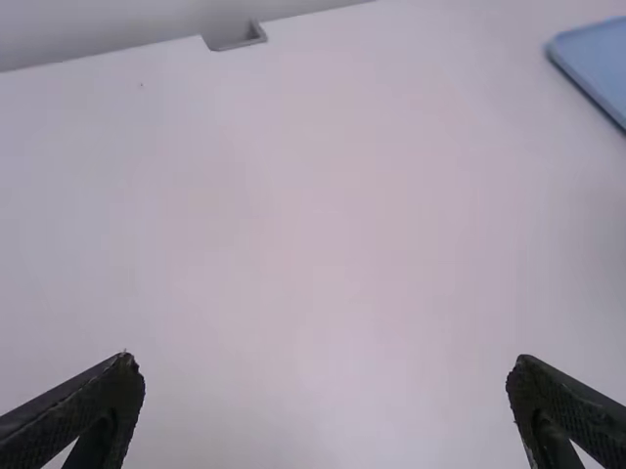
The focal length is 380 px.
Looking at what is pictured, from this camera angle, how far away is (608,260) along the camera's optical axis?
35.2cm

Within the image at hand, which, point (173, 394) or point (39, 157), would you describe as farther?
point (39, 157)

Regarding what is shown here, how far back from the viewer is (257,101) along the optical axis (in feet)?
1.21

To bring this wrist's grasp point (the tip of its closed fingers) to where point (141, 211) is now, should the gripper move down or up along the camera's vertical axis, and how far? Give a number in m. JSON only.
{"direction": "up", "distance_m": 0.055}

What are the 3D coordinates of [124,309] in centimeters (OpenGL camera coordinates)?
(-13.7, -4.9, -26.4)

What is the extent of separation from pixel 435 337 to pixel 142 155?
28.1 centimetres

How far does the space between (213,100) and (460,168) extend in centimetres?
24.6

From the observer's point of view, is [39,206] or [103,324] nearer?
[103,324]

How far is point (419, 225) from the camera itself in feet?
1.10

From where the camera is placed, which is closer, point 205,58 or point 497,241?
point 497,241

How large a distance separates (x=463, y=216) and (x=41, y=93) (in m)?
0.39

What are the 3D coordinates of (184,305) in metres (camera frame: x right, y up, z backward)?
(-0.098, -0.048, -0.271)

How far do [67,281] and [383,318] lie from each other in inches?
9.02

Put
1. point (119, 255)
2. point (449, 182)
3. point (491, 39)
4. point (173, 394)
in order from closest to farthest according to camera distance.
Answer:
point (173, 394) → point (119, 255) → point (449, 182) → point (491, 39)

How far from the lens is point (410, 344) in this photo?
0.940 feet

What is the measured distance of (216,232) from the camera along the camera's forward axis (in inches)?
11.84

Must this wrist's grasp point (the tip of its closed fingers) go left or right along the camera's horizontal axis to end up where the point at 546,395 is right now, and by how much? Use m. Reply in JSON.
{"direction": "right", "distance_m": 0.047}

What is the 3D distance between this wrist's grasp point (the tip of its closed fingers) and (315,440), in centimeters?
18.1

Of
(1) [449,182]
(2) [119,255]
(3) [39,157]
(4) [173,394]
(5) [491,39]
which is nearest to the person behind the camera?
(4) [173,394]

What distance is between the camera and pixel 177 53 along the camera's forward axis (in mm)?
380

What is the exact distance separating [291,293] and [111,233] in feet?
0.47

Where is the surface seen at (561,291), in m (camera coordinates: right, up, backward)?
(0.209, -0.047, -0.329)

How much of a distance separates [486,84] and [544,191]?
0.481 feet

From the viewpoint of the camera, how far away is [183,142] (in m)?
0.33

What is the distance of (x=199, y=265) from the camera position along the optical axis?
0.940ft

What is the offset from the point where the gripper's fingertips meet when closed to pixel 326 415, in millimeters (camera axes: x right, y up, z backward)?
(3, -85, -160)

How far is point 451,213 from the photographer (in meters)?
0.35
